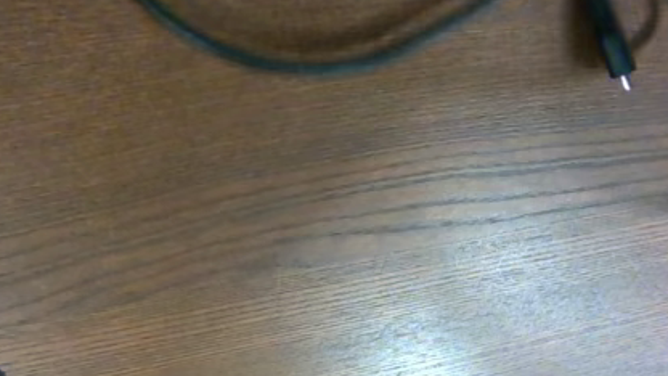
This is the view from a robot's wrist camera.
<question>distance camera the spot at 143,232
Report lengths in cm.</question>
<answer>19.0 cm or so.</answer>
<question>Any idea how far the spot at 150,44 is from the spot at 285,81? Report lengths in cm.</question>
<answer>Looks like 5.0 cm.</answer>
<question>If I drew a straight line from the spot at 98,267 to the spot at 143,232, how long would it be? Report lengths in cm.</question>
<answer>Close to 2.2 cm.</answer>
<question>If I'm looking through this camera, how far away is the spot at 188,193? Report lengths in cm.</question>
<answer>I'd say 19.3 cm.</answer>
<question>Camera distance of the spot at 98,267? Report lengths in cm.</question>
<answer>Approximately 18.7 cm.</answer>
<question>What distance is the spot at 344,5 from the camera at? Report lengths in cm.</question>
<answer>It's 19.9 cm away.</answer>
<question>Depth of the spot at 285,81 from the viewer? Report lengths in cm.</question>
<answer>The camera is 19.7 cm from the spot at 285,81.</answer>
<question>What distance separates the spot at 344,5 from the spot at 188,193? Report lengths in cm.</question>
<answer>About 9.1 cm apart.</answer>
